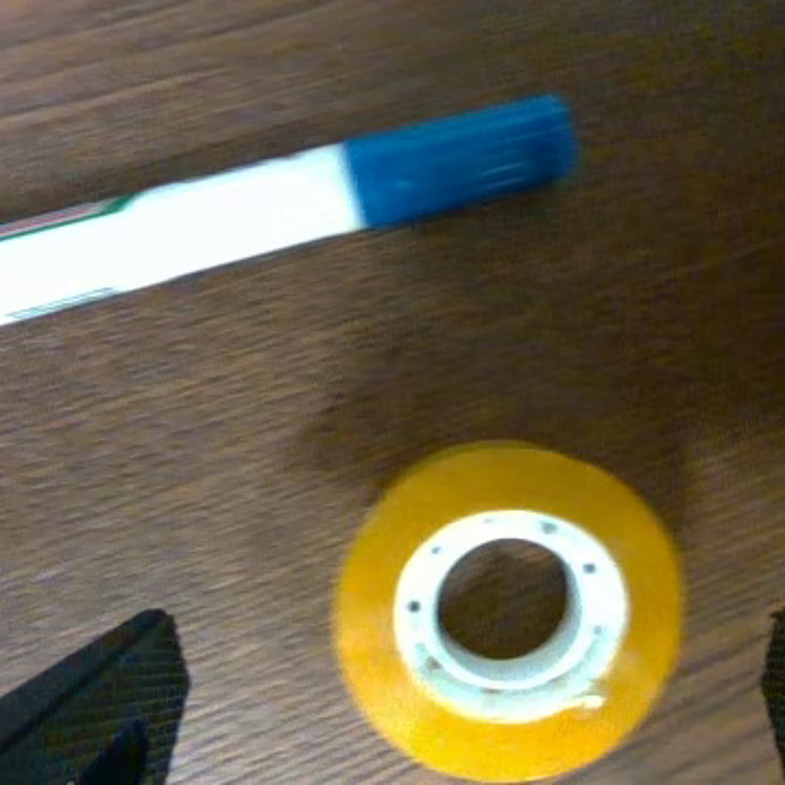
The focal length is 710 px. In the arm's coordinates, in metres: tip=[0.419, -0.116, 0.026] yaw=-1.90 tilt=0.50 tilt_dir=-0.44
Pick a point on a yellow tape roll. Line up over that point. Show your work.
Yellow tape roll: at (504, 720)
Going straight down, the gripper lands at: (465, 581)
Gap right in the picture ≈ 0.006 m
Gap up in the picture ≈ -0.018 m
Picture right, in the arm's axes = (cos(yaw), sin(yaw)) = (cos(-1.90), sin(-1.90)) = (-0.323, -0.946)
Picture up, in the arm's axes = (-sin(yaw), cos(yaw)) = (0.946, -0.323)
Move = gap right × picture right + gap up × picture up = 0.006 × (-0.323, -0.946) + (-0.018) × (0.946, -0.323) = (-0.019, 0.000) m
Goal = tip + move = (0.419, -0.116) + (-0.019, 0.000) = (0.400, -0.116) m
Length of the move = √((-0.019)² + 0.000²) = 0.019 m
Lined up already (within 0.02 m)? 0.019 < 0.02, so yes
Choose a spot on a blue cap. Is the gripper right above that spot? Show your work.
Blue cap: at (430, 166)
Going straight down, the gripper lands at: (465, 581)
Gap right in the picture ≈ -0.007 m
Gap up in the picture ≈ 0.074 m
Picture right, in the arm's axes = (cos(yaw), sin(yaw)) = (cos(-1.90), sin(-1.90)) = (-0.323, -0.946)
Picture up, in the arm's axes = (-sin(yaw), cos(yaw)) = (0.946, -0.323)
Move = gap right × picture right + gap up × picture up = -0.007 × (-0.323, -0.946) + 0.074 × (0.946, -0.323) = (0.072, -0.017) m
Goal = tip + move = (0.419, -0.116) + (0.072, -0.017) = (0.491, -0.133) m
Length of the move = √(0.072² + (-0.017)²) = 0.074 m
Lined up (within 0.02 m)? 0.074 ≥ 0.02, so no
